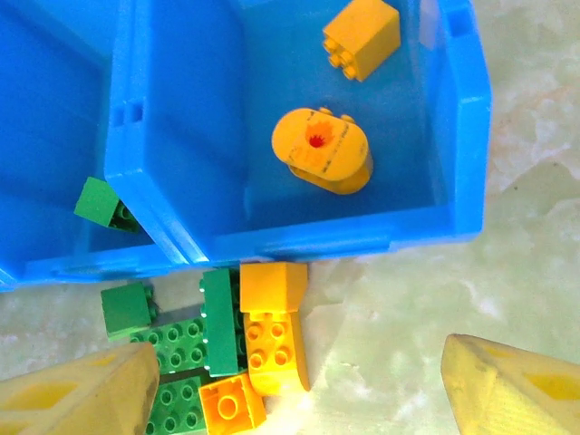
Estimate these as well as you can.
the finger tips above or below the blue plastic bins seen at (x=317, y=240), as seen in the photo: below
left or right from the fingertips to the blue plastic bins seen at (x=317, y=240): right
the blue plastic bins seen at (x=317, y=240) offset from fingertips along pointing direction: 9.4 centimetres
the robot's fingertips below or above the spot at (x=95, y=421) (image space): above
